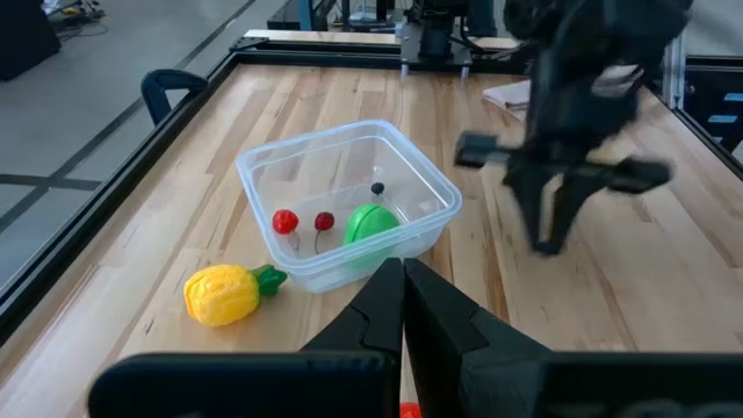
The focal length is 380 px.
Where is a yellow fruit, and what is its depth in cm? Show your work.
Position in the image: (223, 290)
Endpoints: (234, 266), (234, 321)
Size in pixels = 321 - 266 = 55 px
Actual size ≈ 4.3 cm
Depth = focal length × actual size / size in pixels = 380 × 4.3 / 55 = 29.7 cm
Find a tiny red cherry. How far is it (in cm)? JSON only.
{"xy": [285, 221], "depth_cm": 36.7}
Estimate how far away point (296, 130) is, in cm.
53.0
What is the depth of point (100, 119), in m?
2.42
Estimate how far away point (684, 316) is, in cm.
31.7
